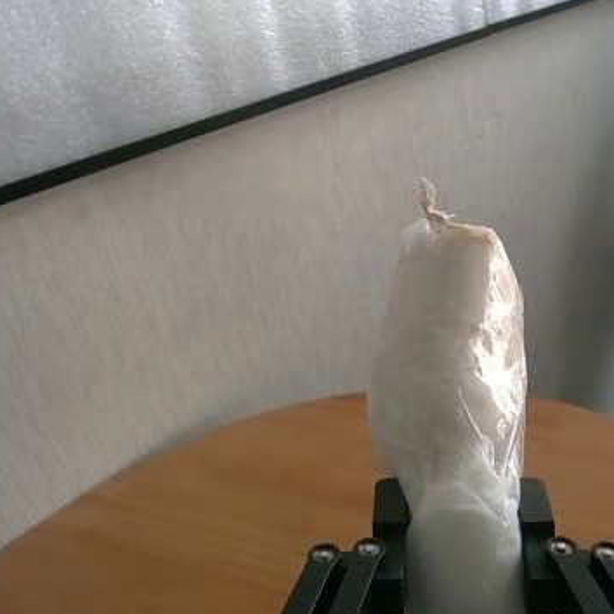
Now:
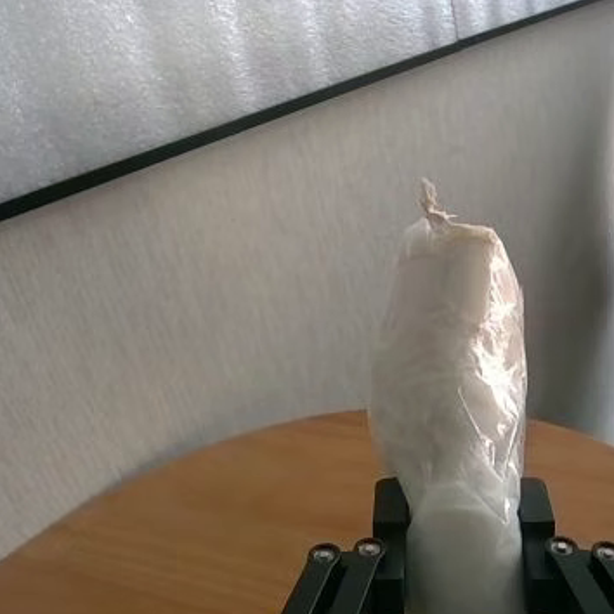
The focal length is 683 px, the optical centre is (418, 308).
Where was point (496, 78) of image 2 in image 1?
[524, 65]
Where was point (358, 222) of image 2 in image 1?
[384, 205]
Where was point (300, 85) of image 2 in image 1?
[332, 66]
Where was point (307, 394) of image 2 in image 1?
[331, 375]
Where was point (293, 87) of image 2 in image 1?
[325, 67]
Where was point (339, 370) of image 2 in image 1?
[362, 352]
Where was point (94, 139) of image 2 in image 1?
[130, 113]
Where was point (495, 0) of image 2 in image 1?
out of view
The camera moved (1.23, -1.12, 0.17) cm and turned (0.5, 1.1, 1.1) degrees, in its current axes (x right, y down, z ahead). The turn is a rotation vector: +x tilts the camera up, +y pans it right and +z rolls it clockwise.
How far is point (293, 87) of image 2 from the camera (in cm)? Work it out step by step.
In image 1: (325, 67)
Lens distortion: small
Corrected for the turn = (325, 67) rotated by (-0.5, -1.1, -1.1) degrees = (307, 75)
Shift in x = 307 − 293 = 14 px
Pixels from centre = 307 − 418 = -111 px
Depth = (focal length × move right − pixels from centre × move ahead) / shift = (683 × 1.23 − (-111) × 0.17) / 14 = (840.09 − (-18.87)) / 14 = 858.96 / 14 = 61.4 cm
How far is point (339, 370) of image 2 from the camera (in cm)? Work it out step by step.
In image 1: (362, 352)
Lens distortion: small
Corrected for the turn = (362, 352) rotated by (-0.5, -1.1, -1.1) degrees = (350, 359)
Shift in x = 350 − 339 = 11 px
Pixels from centre = 350 − 418 = -68 px
Depth = (focal length × move right − pixels from centre × move ahead) / shift = (683 × 1.23 − (-68) × 0.17) / 11 = (840.09 − (-11.56)) / 11 = 851.65 / 11 = 77.4 cm
